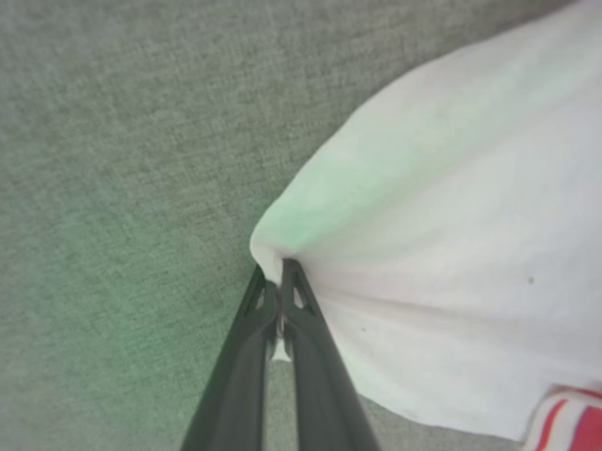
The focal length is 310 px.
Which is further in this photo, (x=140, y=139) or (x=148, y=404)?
(x=148, y=404)

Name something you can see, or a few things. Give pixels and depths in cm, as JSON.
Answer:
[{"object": "white sleeve", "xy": [479, 220], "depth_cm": 8.4}]

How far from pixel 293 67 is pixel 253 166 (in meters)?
0.023

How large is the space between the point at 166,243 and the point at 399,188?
0.061 meters

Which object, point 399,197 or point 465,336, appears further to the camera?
point 465,336

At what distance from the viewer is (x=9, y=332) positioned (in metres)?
0.090

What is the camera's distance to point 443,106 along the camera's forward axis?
6.9 centimetres

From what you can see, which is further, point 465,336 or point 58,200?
point 465,336

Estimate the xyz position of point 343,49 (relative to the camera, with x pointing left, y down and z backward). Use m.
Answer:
(-0.009, -0.037, -0.063)

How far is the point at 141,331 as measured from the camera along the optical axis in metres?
0.090

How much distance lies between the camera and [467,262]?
0.288ft

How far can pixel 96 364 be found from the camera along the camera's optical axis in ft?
0.315

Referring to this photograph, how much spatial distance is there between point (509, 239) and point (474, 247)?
10 millimetres

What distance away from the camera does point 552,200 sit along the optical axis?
0.274ft

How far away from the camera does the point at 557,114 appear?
7.5cm

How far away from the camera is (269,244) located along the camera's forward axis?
80 millimetres

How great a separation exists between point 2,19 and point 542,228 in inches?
5.66

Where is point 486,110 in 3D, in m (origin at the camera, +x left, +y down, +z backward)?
(-0.043, -0.027, -0.072)
